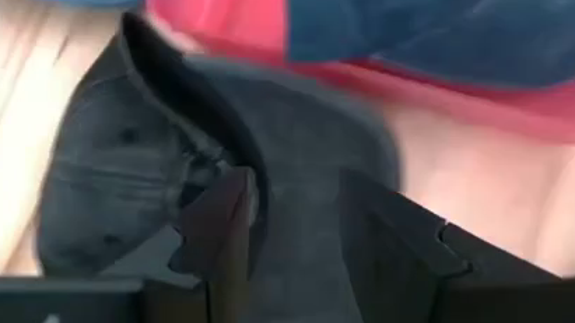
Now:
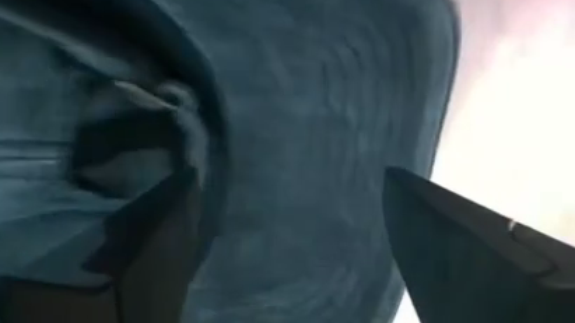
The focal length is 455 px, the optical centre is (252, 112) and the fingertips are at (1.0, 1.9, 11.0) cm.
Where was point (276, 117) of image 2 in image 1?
[298, 197]
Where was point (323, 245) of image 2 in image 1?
[320, 293]
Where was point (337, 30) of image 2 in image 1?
[335, 145]
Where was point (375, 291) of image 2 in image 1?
out of view
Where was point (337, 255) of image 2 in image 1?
[329, 301]
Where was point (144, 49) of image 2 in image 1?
[232, 148]
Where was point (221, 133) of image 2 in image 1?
[265, 203]
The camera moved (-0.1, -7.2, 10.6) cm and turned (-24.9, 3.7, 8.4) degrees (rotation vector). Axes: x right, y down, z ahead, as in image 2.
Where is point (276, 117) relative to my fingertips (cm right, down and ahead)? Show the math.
Match in image 1: (298, 197)
Lens distortion: small
Without the rotation = (298, 197) rotated by (24.9, -3.7, -8.4) degrees = (266, -9)
Shift in y = -9 - 117 = -126 px
Pixels from centre = -9 - 112 = -121 px
Depth = (focal length * move down - pixels from centre * move ahead) / shift = (455 * (-7.2) - (-121) * 10.6) / (-126) = (-3276 - (-1282.6)) / (-126) = -1993.4 / (-126) = 15.8 cm
Right of the camera = (x - centre x) * depth / focal length = (276 - 252) * 15.8 / 455 = 0.8 cm
Down from the camera = (y - centre y) * depth / focal length = (117 - 112) * 15.8 / 455 = 0.2 cm
Offset = (right, down, depth) - fingertips = (0.8, 0.2, 15.8) - (1.0, 1.9, 11.0) = (-0.2, -1.7, 4.8) cm
Between the fingers? no
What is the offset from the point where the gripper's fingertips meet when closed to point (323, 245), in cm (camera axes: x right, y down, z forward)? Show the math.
Match in image 1: (320, 293)
Lens distortion: small
Without the rotation = (320, 293) rotated by (24.9, -3.7, -8.4) degrees = (296, 78)
Shift in y = 78 - 245 = -167 px
Pixels from centre = 78 - 112 = -34 px
Depth = (focal length * move down - pixels from centre * move ahead) / shift = (455 * (-7.2) - (-34) * 10.6) / (-167) = (-3276 - (-360.4)) / (-167) = -2915.6 / (-167) = 17.5 cm
Right of the camera = (x - centre x) * depth / focal length = (323 - 252) * 17.5 / 455 = 2.7 cm
Down from the camera = (y - centre y) * depth / focal length = (245 - 112) * 17.5 / 455 = 5.1 cm
Offset = (right, down, depth) - fingertips = (2.7, 5.1, 17.5) - (1.0, 1.9, 11.0) = (1.7, 3.2, 6.5) cm
Between the fingers? no
